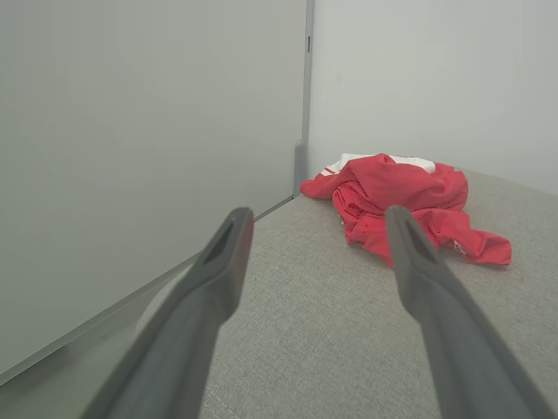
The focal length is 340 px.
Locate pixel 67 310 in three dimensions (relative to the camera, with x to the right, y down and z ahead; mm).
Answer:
(-370, 178, 649)

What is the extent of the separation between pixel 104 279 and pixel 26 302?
0.121 metres

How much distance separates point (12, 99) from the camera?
47.0cm

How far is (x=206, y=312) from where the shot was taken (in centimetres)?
7.6

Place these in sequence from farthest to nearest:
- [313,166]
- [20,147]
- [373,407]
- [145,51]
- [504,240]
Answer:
[313,166] > [145,51] > [20,147] > [504,240] > [373,407]

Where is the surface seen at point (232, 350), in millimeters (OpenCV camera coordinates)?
(-36, 111, 276)

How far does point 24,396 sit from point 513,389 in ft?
2.681

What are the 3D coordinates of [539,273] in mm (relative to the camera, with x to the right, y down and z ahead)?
(244, 61, 284)

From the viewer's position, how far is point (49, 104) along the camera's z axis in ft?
1.653

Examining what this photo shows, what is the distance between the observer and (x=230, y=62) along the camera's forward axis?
696 millimetres

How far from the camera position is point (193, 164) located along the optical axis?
0.728 meters

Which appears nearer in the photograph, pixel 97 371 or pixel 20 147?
pixel 20 147

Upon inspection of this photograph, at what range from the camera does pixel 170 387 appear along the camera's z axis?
0.063 m

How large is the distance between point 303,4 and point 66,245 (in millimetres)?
703

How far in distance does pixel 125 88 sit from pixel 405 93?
565 millimetres

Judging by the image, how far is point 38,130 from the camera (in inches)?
19.98

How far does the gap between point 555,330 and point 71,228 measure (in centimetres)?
66.4

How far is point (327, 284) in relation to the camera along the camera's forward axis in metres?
0.308

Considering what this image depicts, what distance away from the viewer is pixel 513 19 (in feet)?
1.745

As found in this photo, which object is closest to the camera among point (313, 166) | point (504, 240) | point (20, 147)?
point (504, 240)

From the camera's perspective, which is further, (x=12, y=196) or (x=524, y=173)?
(x=524, y=173)

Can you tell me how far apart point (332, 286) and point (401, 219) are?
226 millimetres
